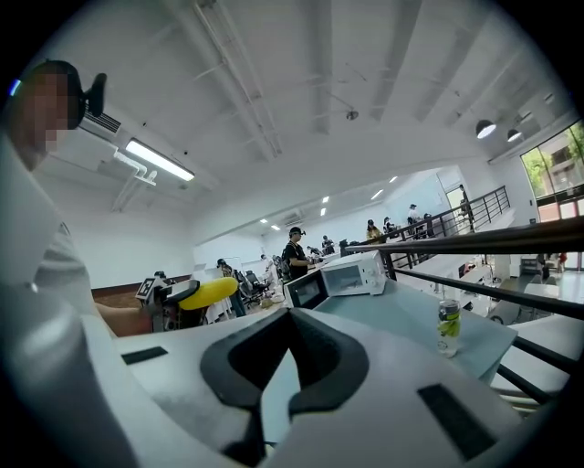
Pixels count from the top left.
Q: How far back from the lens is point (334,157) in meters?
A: 2.60 m
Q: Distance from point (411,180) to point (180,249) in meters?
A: 7.83 m
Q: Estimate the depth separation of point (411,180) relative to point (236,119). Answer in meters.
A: 2.48 m
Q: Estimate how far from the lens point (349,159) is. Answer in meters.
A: 2.56 m
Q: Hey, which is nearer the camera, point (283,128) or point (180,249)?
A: point (283,128)
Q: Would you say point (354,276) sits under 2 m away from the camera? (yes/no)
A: yes
